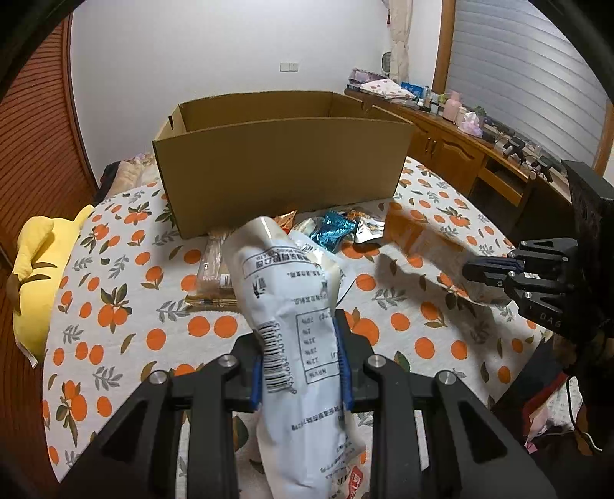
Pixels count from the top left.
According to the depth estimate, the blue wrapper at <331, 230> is 248 millimeters from the camera.
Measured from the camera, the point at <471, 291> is 175 millimeters away.
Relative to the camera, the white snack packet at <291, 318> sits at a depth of 80 millimeters.
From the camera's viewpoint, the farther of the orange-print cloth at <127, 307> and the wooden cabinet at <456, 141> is the wooden cabinet.
